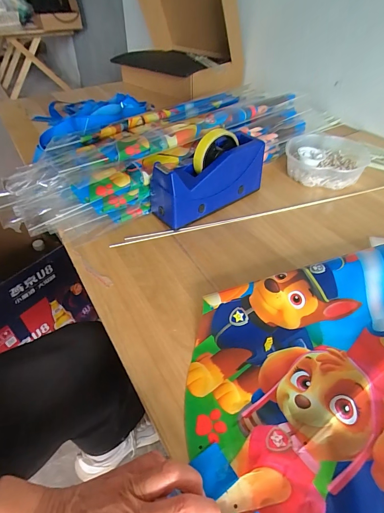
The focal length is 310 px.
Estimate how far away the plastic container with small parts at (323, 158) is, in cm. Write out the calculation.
Edge pixels: (285, 152), (370, 163)
True span ≈ 17.0 cm
Span in the image = √((370 − 285)² + (163 − 152)²) = 86 px
Depth = focal length × true span / span in the image = 310 × 17.0 / 86 = 61.3 cm
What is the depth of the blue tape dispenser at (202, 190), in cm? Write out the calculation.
Edge pixels: (150, 203), (264, 150)
True span ≈ 20.8 cm
Span in the image = √((264 − 150)² + (203 − 150)²) = 126 px
Depth = focal length × true span / span in the image = 310 × 20.8 / 126 = 51.2 cm
